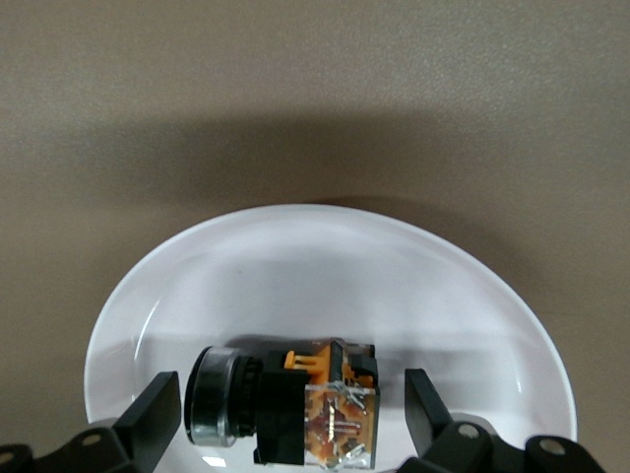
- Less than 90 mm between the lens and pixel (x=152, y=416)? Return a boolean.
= False
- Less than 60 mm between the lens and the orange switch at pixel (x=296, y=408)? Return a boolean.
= False
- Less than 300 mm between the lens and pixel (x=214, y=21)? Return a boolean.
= True
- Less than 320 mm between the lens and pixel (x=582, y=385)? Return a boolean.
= True
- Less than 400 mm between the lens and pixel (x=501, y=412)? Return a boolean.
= True
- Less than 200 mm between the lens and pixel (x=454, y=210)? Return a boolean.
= True
